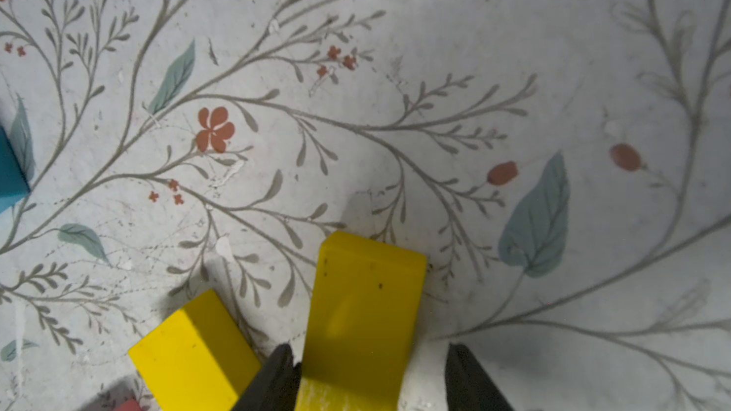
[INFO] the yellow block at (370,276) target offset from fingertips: left 0.2 cm, then up 2.4 cm, then forward 0.6 cm
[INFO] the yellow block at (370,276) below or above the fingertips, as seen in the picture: above
